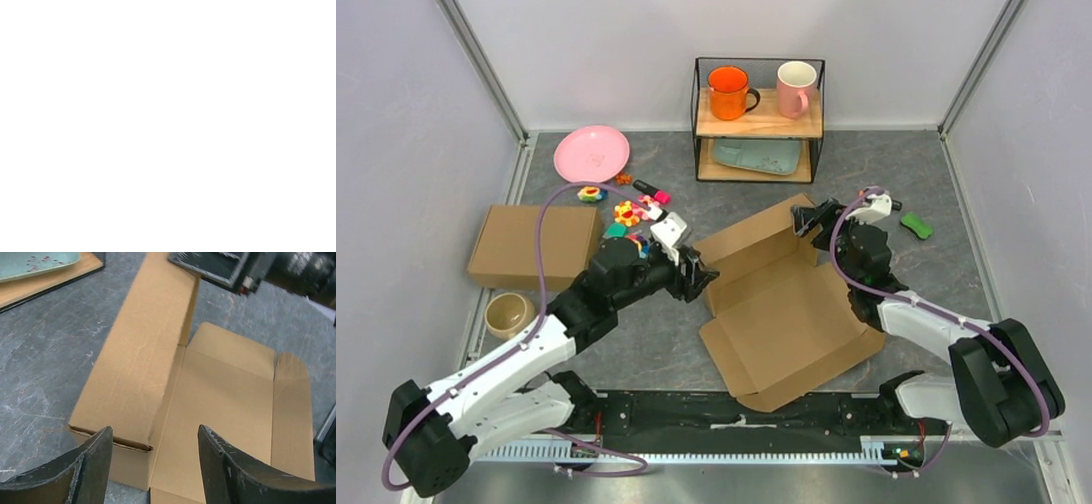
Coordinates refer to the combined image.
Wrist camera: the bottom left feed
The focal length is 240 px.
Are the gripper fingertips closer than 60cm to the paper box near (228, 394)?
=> yes
